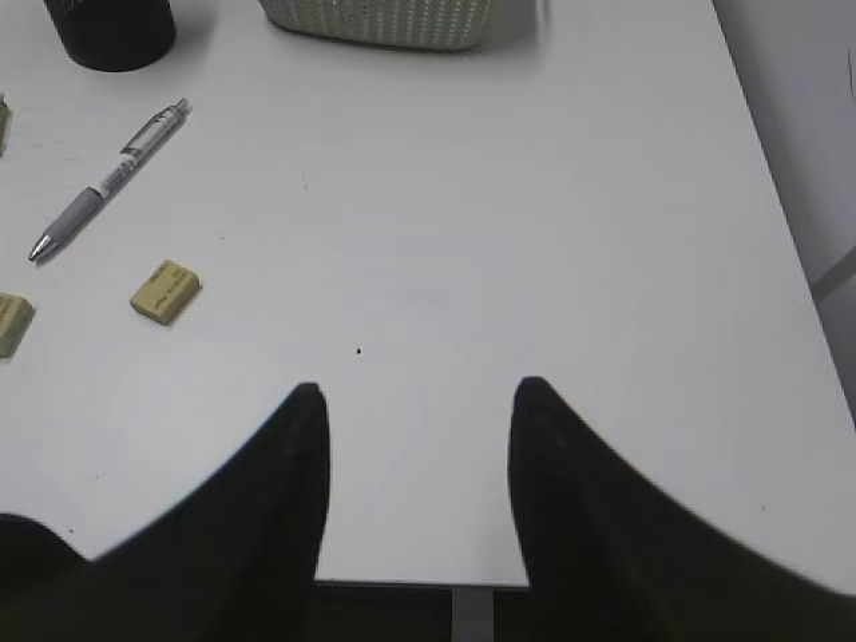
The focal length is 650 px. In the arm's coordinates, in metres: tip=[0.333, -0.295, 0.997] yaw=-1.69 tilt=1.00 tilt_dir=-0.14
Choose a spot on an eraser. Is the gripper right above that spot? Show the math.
Eraser: pixel (165, 293)
Where the gripper would land: (401, 605)
Offset right in the image ~ -0.127 m
Offset up in the image ~ 0.149 m
Image right, in the arm's axes = (cos(yaw), sin(yaw)) = (cos(-1.69), sin(-1.69)) = (-0.119, -0.993)
Image up, in the arm's axes = (-sin(yaw), cos(yaw)) = (0.993, -0.119)
Move = offset right * image right + offset up * image up = -0.127 * (-0.119, -0.993) + 0.149 * (0.993, -0.119) = (0.163, 0.108) m
Goal = tip + move = (0.333, -0.295) + (0.163, 0.108) = (0.496, -0.187) m
Distance to move = sqrt(0.163**2 + 0.108**2) = 0.196 m
Lined up (within 0.02 m)? 0.196 >= 0.02, so no
